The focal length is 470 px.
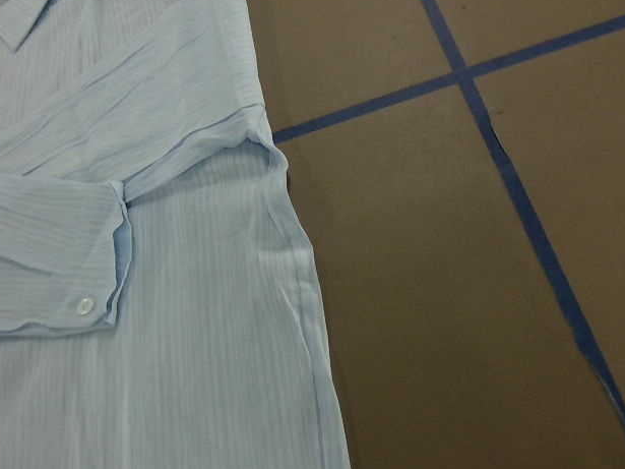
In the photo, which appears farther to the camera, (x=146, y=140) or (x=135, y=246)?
(x=146, y=140)

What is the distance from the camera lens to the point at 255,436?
0.27 meters

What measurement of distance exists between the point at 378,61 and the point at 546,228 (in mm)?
166

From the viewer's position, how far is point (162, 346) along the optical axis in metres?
0.30

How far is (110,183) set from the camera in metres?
0.35

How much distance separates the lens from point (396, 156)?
0.31m

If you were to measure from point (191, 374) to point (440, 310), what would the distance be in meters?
0.15

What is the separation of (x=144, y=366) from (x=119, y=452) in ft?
0.17

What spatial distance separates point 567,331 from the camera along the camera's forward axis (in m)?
0.25

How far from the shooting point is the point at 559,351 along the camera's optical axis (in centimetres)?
24.9

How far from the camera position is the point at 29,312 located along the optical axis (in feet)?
1.06

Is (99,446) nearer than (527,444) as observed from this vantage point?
No

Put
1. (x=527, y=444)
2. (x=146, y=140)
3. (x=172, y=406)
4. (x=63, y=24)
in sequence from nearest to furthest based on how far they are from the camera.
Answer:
1. (x=527, y=444)
2. (x=172, y=406)
3. (x=146, y=140)
4. (x=63, y=24)

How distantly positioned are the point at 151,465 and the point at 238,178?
0.19 meters

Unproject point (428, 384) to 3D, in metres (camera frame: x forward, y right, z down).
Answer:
(0.257, 0.063, 0.082)

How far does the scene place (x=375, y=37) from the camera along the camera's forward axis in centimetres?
35.3

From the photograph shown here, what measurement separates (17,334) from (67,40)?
271mm

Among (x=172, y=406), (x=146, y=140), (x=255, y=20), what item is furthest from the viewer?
(x=255, y=20)

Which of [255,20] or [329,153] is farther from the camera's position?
[255,20]

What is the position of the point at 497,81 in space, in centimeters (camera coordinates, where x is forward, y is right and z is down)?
(31.6, 12.4, -10.2)

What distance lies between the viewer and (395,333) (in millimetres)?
271

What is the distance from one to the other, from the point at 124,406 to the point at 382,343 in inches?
6.42

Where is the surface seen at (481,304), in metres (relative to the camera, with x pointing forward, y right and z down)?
(0.266, 0.095, 0.040)
